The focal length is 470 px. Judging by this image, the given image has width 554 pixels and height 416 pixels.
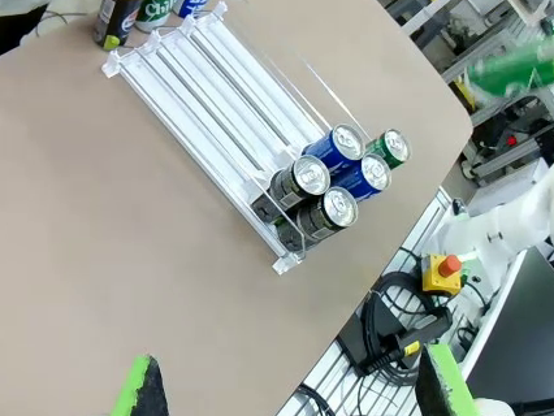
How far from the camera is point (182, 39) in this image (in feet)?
2.268

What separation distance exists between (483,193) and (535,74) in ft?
7.399

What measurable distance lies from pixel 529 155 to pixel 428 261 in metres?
1.890

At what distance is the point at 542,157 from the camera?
2.350m

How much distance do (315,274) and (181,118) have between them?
0.955 feet

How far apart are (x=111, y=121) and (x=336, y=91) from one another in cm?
42.1

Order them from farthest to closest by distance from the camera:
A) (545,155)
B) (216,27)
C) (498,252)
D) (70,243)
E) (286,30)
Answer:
(545,155)
(498,252)
(286,30)
(216,27)
(70,243)

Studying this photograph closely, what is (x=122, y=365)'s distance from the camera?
1.612 ft

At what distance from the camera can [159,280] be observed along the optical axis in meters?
0.549

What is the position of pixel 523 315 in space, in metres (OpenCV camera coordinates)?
(0.617, 0.260, 1.043)

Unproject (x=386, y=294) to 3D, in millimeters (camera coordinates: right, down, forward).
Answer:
(224, 174, 929)

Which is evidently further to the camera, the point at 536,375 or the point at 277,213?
the point at 536,375

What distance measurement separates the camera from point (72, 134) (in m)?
0.553

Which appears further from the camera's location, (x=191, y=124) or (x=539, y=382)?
(x=539, y=382)

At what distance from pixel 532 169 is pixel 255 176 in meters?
2.095

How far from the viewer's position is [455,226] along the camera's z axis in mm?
1056

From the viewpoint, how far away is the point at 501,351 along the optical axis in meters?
0.965

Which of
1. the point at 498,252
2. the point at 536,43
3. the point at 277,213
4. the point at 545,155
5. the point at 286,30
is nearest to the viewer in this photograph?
the point at 536,43

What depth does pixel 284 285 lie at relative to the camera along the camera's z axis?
63.9cm

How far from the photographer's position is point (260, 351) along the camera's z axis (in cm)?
58.6

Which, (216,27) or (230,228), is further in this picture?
(216,27)

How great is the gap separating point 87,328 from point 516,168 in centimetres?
262.7

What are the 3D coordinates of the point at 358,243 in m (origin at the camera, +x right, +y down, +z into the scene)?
(0.129, 0.056, 0.735)
